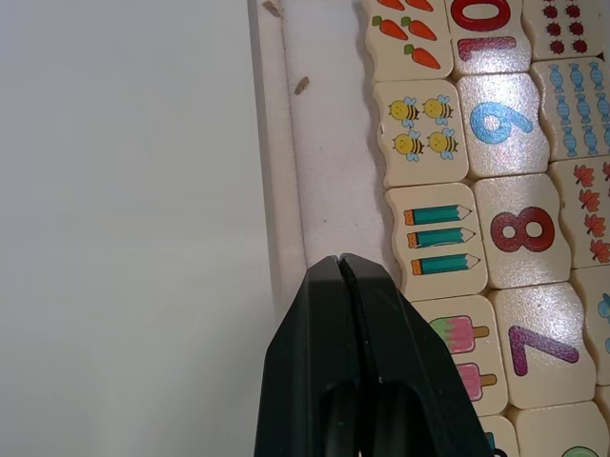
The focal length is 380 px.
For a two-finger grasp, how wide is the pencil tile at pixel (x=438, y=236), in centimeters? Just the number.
2.8
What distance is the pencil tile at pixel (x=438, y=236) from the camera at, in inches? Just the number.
4.6
